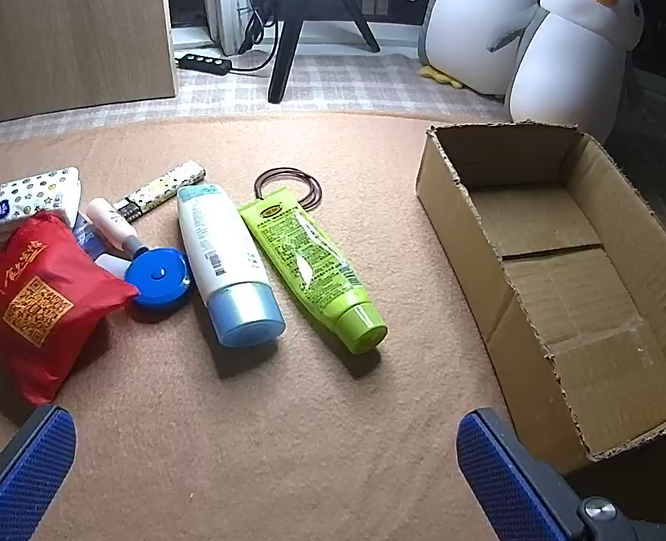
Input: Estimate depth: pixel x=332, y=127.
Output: Approximately 432mm.
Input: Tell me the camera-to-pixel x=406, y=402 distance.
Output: Somewhere near 267mm.
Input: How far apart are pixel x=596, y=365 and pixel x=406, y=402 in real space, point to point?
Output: ~149mm
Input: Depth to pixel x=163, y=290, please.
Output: The depth is 287mm.
